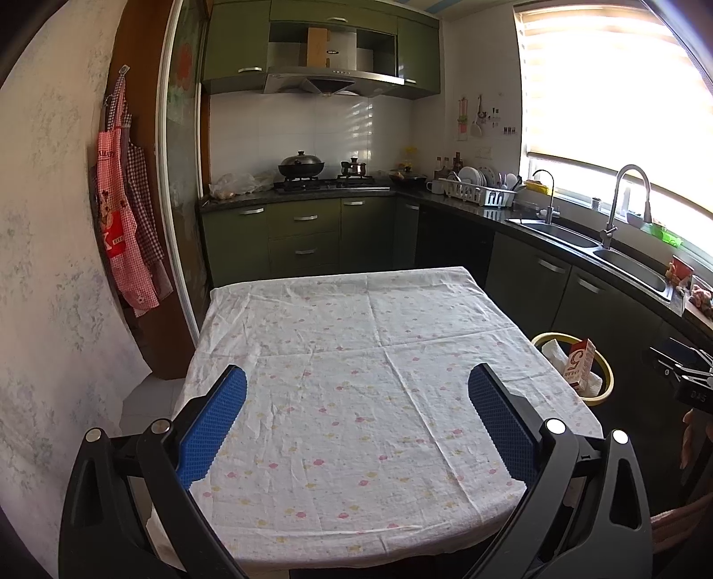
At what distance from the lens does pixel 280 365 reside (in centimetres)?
38.8

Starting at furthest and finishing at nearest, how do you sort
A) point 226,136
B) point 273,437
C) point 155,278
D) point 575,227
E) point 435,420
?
point 226,136 → point 575,227 → point 155,278 → point 435,420 → point 273,437

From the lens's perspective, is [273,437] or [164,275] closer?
[273,437]

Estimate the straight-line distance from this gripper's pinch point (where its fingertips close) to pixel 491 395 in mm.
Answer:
67

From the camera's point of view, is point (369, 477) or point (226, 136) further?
point (226, 136)

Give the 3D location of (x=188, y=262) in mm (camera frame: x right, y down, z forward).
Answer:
(-798, -148, 1151)

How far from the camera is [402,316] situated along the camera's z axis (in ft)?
1.696

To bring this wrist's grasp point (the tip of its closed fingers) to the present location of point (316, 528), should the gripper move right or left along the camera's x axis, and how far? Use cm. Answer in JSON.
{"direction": "left", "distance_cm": 3.5}

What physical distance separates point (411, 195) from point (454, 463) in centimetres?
159.4

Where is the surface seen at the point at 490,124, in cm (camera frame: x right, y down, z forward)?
(92.1, -113.7, 141.7)

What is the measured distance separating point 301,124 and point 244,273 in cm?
120.7

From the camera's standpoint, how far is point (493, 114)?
136.3 centimetres

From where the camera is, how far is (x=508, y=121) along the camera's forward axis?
1279 millimetres

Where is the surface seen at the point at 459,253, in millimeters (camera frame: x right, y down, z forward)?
(529, -200, 1297)

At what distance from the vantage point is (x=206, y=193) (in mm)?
1554

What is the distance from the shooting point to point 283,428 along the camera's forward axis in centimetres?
29.2

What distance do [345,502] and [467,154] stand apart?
208.3 cm

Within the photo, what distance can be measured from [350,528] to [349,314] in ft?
1.237

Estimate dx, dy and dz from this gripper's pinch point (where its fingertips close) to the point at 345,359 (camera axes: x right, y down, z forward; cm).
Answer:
(-1.3, 6.5, 27.7)

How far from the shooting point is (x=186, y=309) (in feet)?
3.328

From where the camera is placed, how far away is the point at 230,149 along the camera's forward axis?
1668 millimetres

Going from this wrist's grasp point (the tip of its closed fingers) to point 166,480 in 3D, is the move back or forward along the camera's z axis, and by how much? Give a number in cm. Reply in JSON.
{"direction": "back", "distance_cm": 8.7}

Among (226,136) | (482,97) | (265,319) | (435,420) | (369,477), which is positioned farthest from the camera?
(226,136)

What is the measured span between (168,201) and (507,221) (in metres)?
1.386

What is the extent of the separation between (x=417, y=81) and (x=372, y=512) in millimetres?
2282

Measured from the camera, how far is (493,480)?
21.8cm

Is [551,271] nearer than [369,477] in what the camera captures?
No
